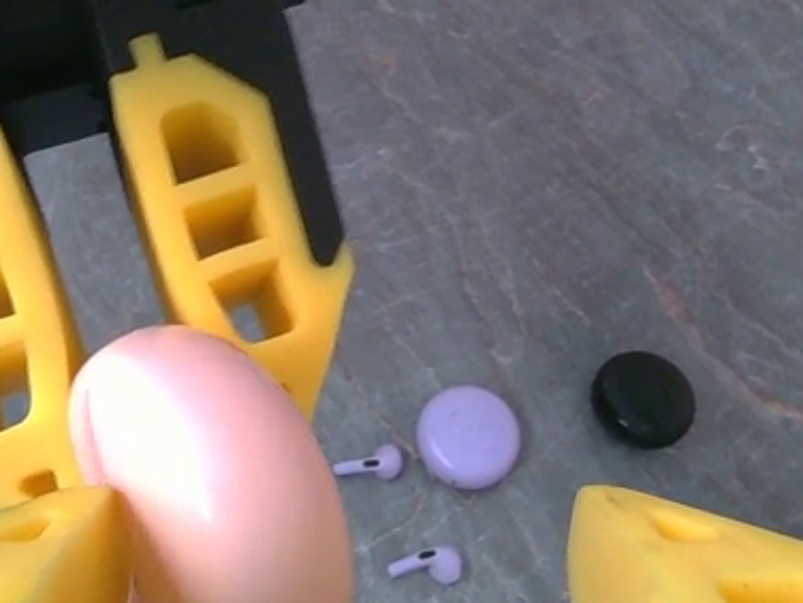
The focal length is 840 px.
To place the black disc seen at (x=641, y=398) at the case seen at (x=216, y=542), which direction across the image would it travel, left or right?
left
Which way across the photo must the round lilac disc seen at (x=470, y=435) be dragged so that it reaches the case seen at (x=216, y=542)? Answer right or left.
left
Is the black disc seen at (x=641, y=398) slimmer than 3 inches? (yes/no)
yes
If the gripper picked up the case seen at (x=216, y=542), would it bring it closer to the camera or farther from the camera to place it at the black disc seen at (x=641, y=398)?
farther
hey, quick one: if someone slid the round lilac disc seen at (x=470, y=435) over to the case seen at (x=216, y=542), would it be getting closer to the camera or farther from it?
closer
